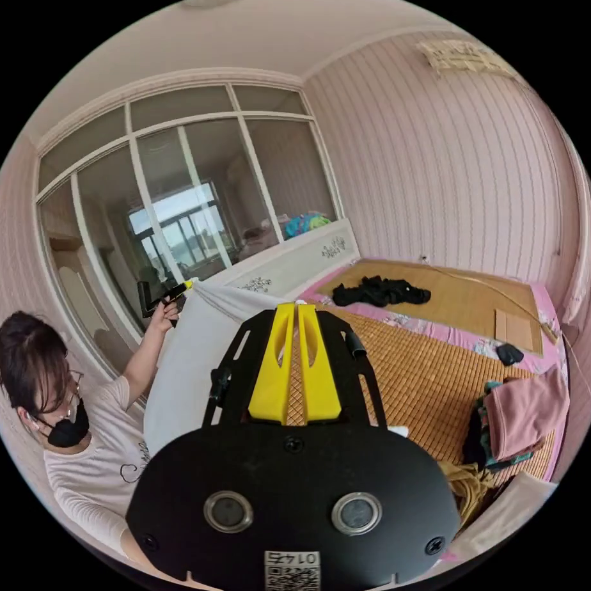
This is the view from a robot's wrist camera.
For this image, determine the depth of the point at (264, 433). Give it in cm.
4.5 cm.
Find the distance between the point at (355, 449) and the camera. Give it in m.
0.039 m.
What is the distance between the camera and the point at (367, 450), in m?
0.039 m.
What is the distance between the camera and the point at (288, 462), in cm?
3.7 cm.
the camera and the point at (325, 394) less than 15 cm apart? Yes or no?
Yes.
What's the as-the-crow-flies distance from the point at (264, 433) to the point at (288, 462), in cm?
1.1 cm.
